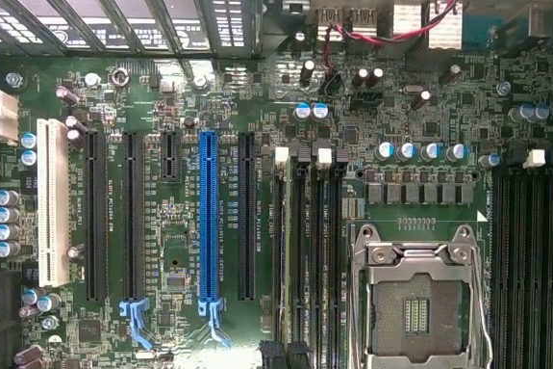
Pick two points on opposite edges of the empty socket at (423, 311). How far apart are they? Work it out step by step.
Physical size ~ 7.5 cm
Opposite edges: (353, 311), (482, 312)
Apparent size = sqrt((482 - 353)**2 + (312 - 311)**2) = 129 px
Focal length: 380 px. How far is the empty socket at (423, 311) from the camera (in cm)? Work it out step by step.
Distance from the camera = focal length * physical size / apparent size = 380 * 7.5 / 129 = 22.1 cm
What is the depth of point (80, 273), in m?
0.21
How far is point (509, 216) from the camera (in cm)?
21.4
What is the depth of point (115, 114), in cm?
20.5
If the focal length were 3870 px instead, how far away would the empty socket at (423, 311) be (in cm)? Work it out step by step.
Distance from the camera = focal length * physical size / apparent size = 3870 * 7.5 / 129 = 225.0 cm
